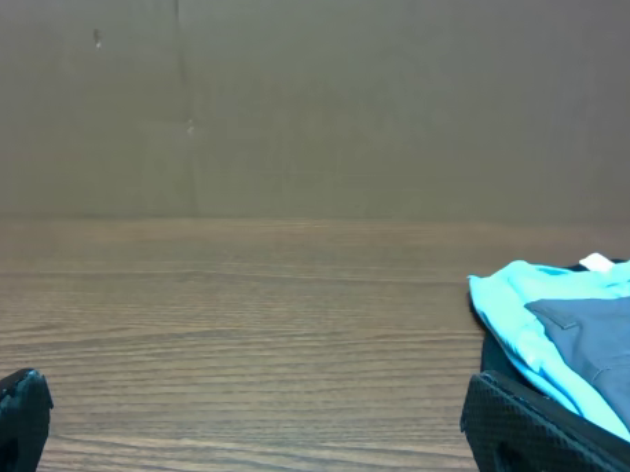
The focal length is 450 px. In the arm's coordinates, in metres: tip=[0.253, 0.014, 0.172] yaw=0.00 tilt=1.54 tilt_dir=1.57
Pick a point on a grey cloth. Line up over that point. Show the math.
Grey cloth: pixel (625, 340)
Going straight down, the gripper lands: below the image
Gap right in the image: about 0.283 m
Gap up in the image: about 0.200 m
Image right, in the arm's axes = (cos(yaw), sin(yaw)) = (cos(0.00), sin(0.00)) = (1.000, 0.000)
Image up, in the arm's axes = (-sin(yaw), cos(yaw)) = (0.000, 1.000)
Move = gap right * image right + gap up * image up = 0.283 * (1.000, 0.000) + 0.200 * (0.000, 1.000) = (0.283, 0.200) m
Goal = tip + move = (0.253, 0.014) + (0.283, 0.200) = (0.536, 0.214) m
Length of the move = sqrt(0.283^2 + 0.200^2) = 0.347 m
Lined up already (within 0.02 m)? 0.347 >= 0.02, so no
